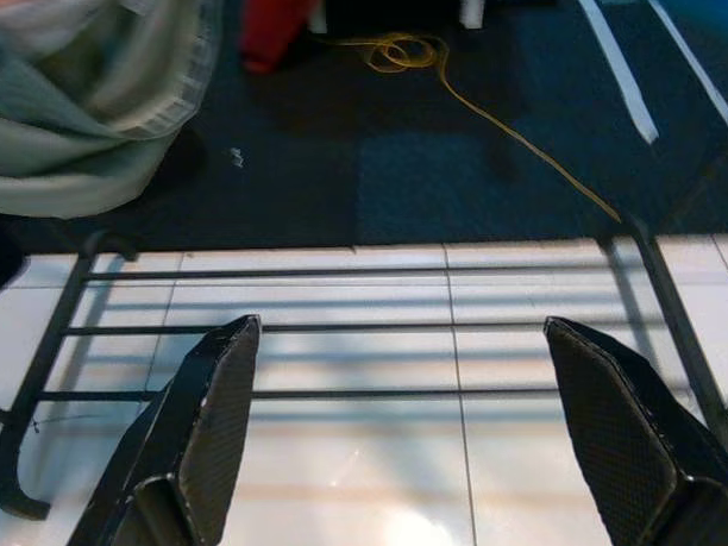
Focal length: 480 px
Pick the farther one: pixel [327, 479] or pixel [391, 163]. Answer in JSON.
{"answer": "pixel [391, 163]"}

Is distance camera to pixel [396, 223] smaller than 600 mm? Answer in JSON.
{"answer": false}

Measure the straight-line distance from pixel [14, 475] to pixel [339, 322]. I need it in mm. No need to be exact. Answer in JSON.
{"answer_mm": 532}

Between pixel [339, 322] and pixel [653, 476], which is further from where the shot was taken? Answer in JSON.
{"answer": "pixel [339, 322]"}

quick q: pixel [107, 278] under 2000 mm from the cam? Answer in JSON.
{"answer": true}

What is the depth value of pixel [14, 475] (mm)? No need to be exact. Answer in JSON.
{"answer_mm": 697}

